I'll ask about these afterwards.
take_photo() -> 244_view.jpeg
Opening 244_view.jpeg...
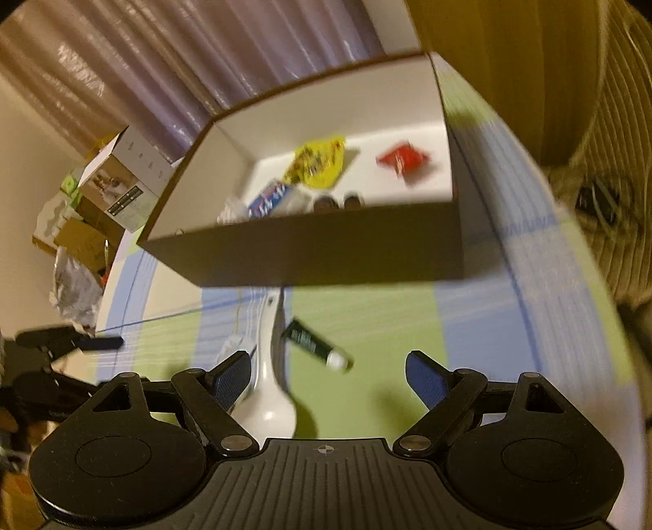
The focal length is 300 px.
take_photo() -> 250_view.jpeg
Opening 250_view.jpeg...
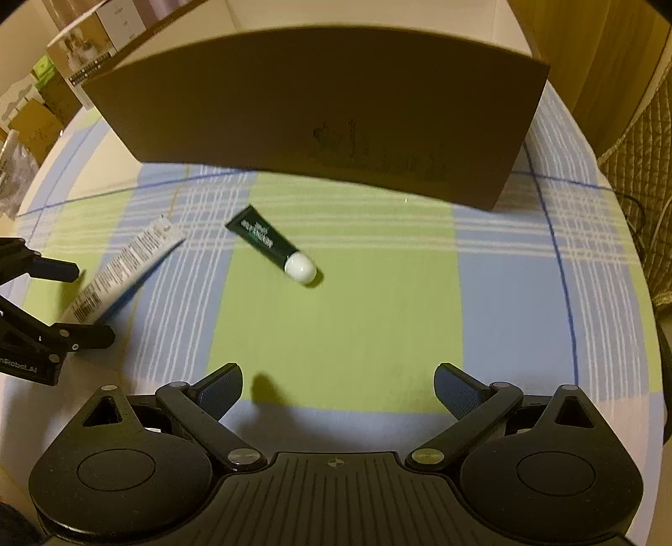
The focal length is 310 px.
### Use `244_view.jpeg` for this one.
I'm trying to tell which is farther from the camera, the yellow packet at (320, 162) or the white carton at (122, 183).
the white carton

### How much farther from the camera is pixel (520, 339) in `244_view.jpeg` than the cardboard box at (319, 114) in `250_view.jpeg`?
3.3 cm

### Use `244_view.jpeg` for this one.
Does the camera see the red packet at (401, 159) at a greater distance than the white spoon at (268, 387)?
yes

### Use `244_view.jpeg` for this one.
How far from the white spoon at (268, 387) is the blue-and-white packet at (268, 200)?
roughly 21.1 cm

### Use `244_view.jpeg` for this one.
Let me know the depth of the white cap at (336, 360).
roughly 23.9 cm

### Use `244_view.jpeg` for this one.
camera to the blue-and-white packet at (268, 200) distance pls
roughly 34.6 cm

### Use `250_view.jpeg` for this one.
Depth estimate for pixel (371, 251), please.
roughly 18.6 cm

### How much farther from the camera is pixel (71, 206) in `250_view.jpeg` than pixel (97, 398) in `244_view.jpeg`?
19.7 cm

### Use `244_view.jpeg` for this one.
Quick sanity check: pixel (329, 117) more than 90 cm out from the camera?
no

